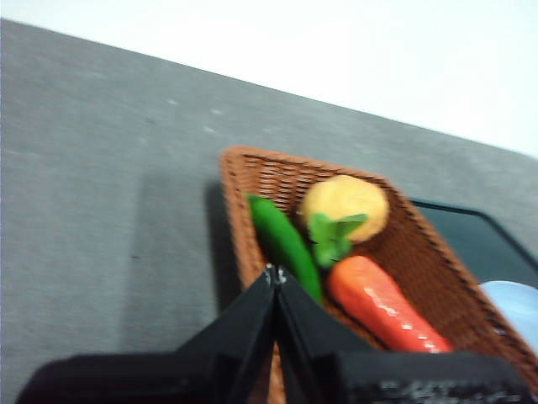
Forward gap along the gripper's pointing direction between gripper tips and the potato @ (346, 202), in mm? 205
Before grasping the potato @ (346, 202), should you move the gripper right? yes
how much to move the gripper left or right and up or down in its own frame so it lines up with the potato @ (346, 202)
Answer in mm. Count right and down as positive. [61, 45]
